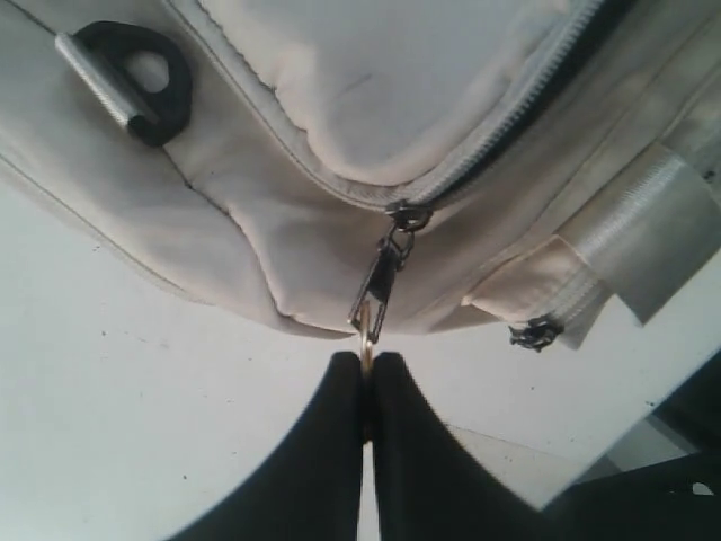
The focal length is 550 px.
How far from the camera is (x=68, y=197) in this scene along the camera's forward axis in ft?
0.495

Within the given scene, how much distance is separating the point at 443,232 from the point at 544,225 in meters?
0.028

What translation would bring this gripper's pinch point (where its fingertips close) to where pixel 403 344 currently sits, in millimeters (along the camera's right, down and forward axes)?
(24, 24, 191)

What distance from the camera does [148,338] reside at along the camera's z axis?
1.128 ft

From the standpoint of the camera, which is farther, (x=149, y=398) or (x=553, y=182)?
(x=149, y=398)

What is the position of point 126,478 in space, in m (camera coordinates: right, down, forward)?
(-0.144, 0.145, 0.348)

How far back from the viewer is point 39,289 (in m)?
0.366

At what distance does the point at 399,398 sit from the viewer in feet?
0.309

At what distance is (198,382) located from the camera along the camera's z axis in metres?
0.335

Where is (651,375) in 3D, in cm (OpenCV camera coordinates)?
(14.6, 6.5, 27.9)

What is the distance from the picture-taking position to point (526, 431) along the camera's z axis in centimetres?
29.5

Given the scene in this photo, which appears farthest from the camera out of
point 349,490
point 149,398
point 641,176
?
point 149,398

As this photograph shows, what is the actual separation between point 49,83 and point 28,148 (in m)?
0.022

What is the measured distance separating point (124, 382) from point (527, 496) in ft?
0.806

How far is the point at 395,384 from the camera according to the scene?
3.89 inches

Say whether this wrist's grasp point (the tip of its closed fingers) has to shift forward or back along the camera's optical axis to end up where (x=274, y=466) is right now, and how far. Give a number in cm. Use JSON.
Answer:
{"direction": "back", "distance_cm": 4.4}

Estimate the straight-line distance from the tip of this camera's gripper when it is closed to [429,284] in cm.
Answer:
5.3

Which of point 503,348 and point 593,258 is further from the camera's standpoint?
point 503,348

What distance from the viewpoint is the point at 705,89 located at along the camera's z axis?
0.147m

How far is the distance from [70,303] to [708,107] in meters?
0.357

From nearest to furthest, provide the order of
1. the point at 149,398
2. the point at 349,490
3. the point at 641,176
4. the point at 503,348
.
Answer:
the point at 349,490 < the point at 641,176 < the point at 503,348 < the point at 149,398

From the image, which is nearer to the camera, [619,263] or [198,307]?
[619,263]

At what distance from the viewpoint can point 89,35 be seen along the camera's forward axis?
0.155 m

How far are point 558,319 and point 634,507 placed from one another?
20.4cm

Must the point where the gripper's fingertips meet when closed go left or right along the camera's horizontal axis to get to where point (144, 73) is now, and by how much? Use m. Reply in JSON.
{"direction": "left", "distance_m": 0.064}

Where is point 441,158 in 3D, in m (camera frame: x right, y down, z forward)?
(0.020, -0.021, 0.136)

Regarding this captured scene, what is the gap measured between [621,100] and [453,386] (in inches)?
7.59
